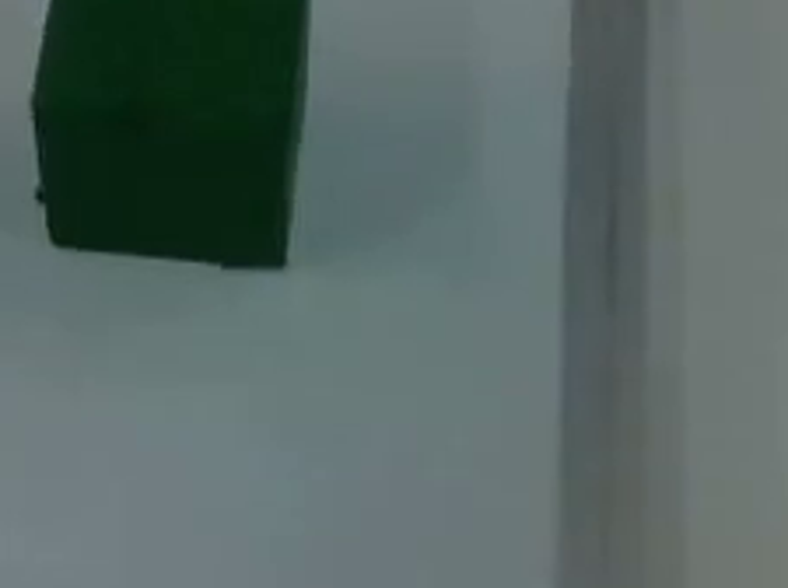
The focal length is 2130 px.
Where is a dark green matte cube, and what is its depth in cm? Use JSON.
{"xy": [166, 106], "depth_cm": 40.2}
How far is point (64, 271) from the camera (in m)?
0.445
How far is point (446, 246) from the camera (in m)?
0.448
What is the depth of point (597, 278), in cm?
44.4
